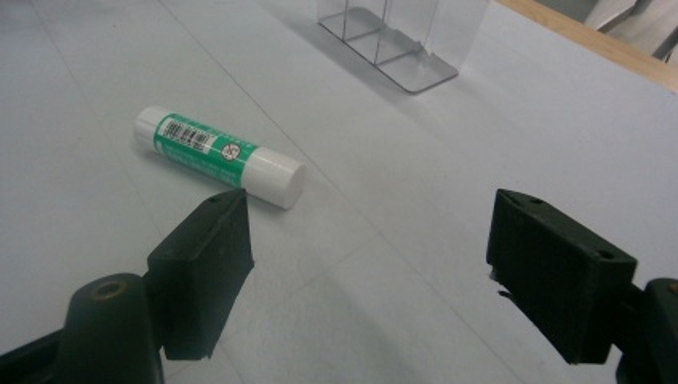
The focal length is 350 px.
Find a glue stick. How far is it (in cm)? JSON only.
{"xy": [240, 164], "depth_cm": 17.6}
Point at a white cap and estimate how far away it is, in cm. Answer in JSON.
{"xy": [274, 173], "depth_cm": 17.4}
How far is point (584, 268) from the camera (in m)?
0.068
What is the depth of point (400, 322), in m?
0.159
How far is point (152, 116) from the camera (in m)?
0.189
